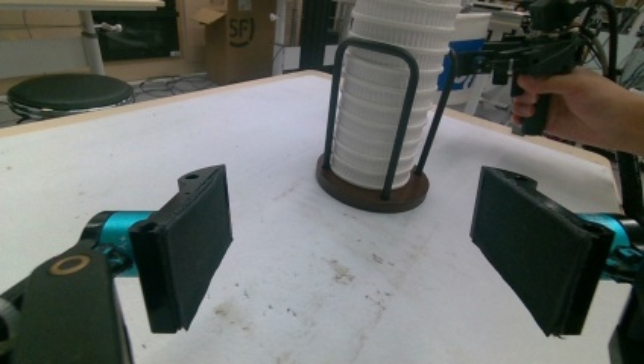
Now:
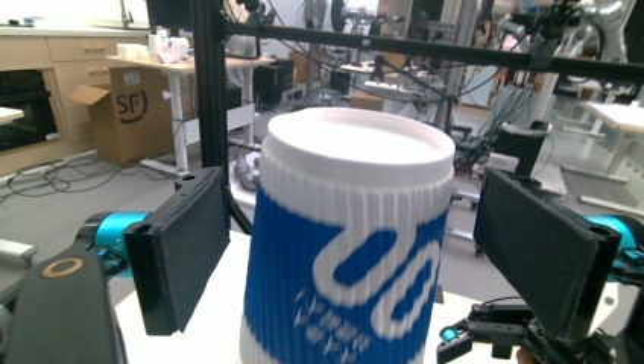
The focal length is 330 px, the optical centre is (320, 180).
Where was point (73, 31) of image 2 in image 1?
out of view
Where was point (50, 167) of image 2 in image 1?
[171, 79]
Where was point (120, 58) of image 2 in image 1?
out of view
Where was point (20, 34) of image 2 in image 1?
out of view
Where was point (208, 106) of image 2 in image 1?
[313, 10]
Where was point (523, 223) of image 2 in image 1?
on the gripper
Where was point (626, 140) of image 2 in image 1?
out of view
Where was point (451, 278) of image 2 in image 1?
hidden
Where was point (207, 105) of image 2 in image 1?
[312, 8]
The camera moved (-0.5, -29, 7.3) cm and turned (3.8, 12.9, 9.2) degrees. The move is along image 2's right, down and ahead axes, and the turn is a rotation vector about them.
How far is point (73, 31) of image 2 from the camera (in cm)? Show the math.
In image 1: out of view, so can't triangulate
Depth by eye ≈ 208.8 cm
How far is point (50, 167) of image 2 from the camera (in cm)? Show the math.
In image 1: (171, 79)
Lens distortion: small
With the camera's turn undone = (171, 79) rotated by (-3.8, -12.9, -9.2) degrees = (58, 124)
Parallax in y = 124 − 167 = -43 px
Pixels from centre = 124 − 180 = -56 px
Depth = (focal length × move down − pixels from centre × move ahead) / parallax = (330 × (-29) − (-56) × 7.3) / (-43) = (-9570 − (-408.8)) / (-43) = -9161.2 / (-43) = 213.1 cm
